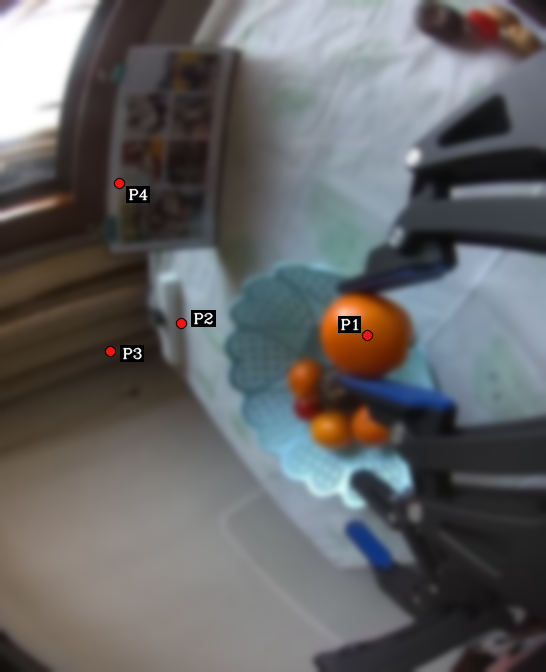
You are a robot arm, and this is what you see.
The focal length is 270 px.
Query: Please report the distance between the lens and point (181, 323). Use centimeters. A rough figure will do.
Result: 49 cm
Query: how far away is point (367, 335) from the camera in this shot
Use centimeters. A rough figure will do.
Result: 10 cm
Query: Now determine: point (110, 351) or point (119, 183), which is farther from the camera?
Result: point (110, 351)
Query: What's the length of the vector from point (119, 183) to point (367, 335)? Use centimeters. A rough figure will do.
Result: 31 cm
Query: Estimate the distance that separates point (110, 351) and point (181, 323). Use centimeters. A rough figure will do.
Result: 43 cm
